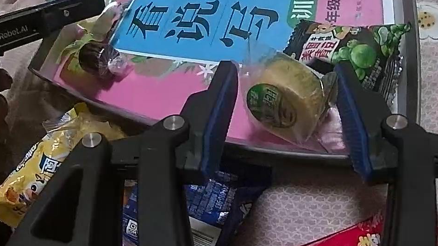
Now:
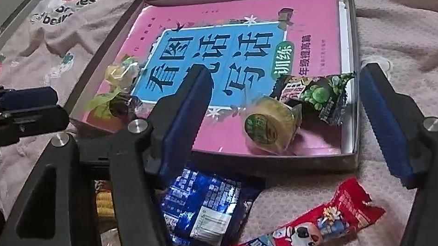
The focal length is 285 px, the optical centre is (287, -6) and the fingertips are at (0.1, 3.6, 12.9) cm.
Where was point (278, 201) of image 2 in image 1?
[289, 206]
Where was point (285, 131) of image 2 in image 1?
[309, 112]
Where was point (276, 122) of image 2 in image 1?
[295, 98]
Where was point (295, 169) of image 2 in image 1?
[317, 163]
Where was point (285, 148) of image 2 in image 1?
[307, 138]
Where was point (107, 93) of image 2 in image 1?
[79, 42]
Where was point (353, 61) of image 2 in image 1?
[402, 6]
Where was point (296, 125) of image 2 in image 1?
[325, 103]
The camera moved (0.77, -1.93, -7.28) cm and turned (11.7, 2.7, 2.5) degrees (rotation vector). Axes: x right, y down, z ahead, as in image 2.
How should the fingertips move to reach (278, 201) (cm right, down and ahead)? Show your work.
Match in image 1: (289, 206)
Lens distortion: large, but it mostly cancels out here
Without the rotation = (289, 206) rotated by (-11.7, -2.7, -2.5) degrees = (287, 314)
Shift in y = 314 − 201 = 113 px
Pixels from centre = 314 − (-6) = 320 px
Depth = (focal length × move down − pixels from centre × move ahead) ÷ shift = (285 × (-1.93) − 320 × (-7.28)) ÷ 113 = (-550.05 − (-2329.6)) ÷ 113 = 1779.55 ÷ 113 = 15.7 cm
Right of the camera ≈ -0.6 cm
Down from the camera ≈ 14.1 cm
Offset = (right, down, depth) − fingertips = (-0.6, 14.1, 15.7) − (0.1, 3.6, 12.9) = (-0.7, 10.5, 2.8) cm
Would closing now pinch that exact spot? no
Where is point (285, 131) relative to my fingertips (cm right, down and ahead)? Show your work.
Match in image 1: (309, 112)
Lens distortion: too large to triangulate
Estimated depth ≈ 17.6 cm
Right of the camera ≈ -0.1 cm
Down from the camera ≈ 9.2 cm
Offset = (right, down, depth) − fingertips = (-0.1, 9.2, 17.6) − (0.1, 3.6, 12.9) = (-0.2, 5.6, 4.7) cm
Would closing now pinch that exact spot? no
